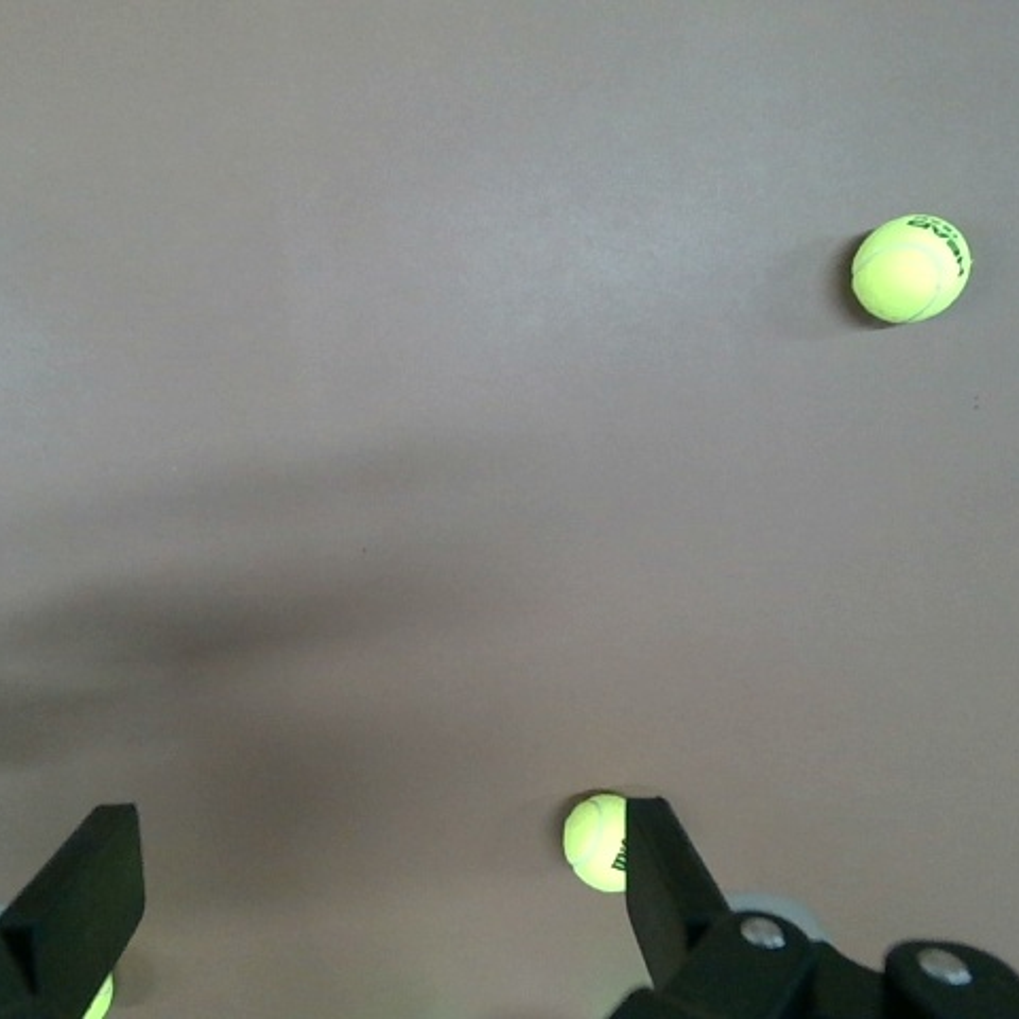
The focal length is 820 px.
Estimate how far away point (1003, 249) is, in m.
0.554
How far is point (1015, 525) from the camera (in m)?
0.592
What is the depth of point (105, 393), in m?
0.610
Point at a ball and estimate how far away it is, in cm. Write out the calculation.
Location: (911, 266)
Edge pixels: (911, 215), (911, 321)
Size in the image = 321 - 215 = 106 px
Real size ≈ 6.6 cm
Distance from the camera = focal length × real size / size in the image = 820 × 6.6 / 106 = 51.1 cm
